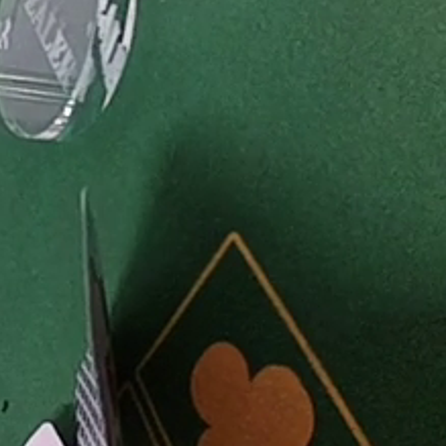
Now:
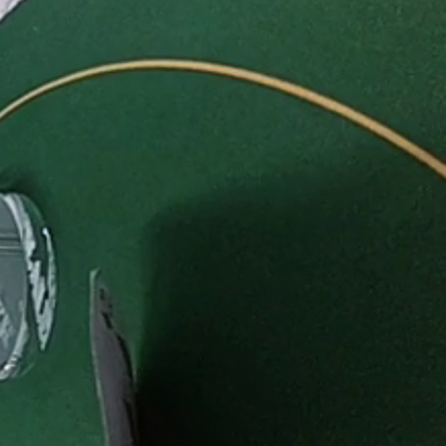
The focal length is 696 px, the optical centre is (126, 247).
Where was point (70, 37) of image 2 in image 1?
out of view
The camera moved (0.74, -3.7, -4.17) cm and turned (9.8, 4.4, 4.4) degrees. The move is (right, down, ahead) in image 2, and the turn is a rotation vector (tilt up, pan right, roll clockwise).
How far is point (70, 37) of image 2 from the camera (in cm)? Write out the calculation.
In image 1: out of view, so can't triangulate
Estimated depth ≈ 19.9 cm
